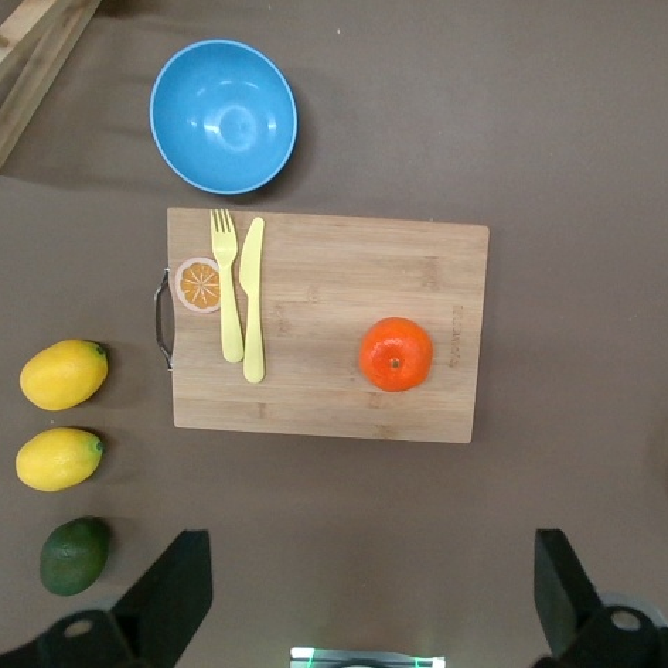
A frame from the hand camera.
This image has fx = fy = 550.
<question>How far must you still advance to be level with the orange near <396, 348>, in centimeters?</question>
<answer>36.6 centimeters</answer>
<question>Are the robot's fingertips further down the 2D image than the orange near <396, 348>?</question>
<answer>yes</answer>
